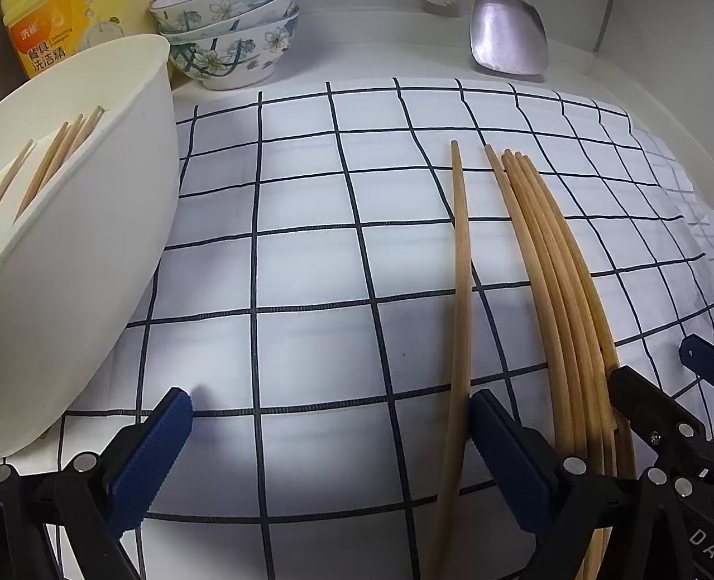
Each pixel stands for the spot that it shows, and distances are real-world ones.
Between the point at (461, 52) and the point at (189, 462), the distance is 42.3 cm.
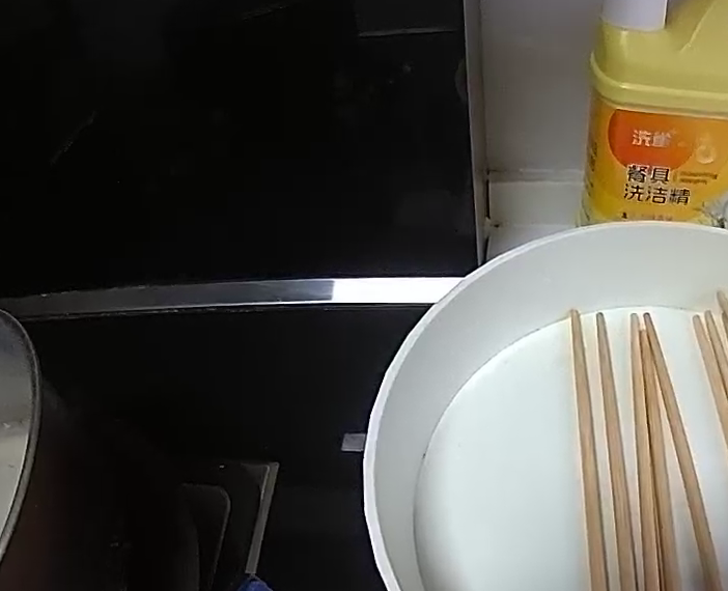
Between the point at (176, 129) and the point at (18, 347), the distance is 17.7 cm.
